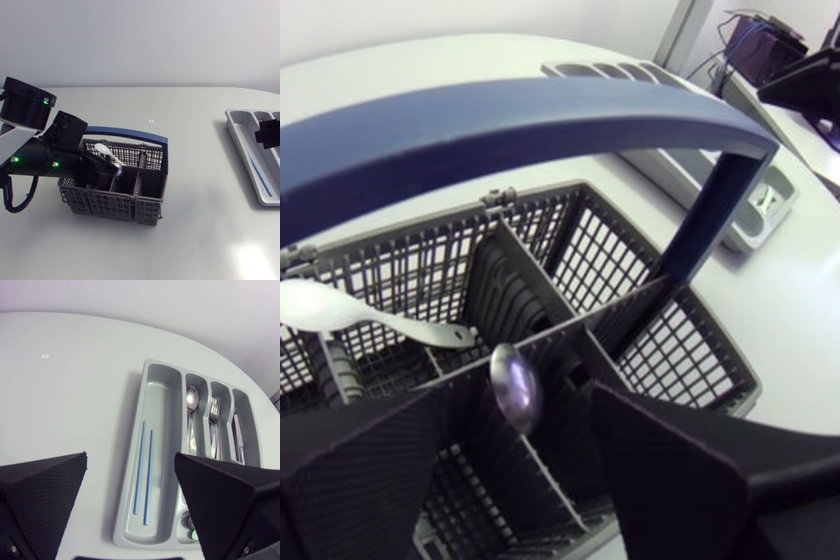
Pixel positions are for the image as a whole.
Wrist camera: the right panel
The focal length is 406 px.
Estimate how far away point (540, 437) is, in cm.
22.1
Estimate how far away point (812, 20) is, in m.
1.260
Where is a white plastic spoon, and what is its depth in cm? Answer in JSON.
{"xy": [349, 317], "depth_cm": 16.0}
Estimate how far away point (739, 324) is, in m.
0.353
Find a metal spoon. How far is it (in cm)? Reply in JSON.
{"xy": [513, 383], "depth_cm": 13.1}
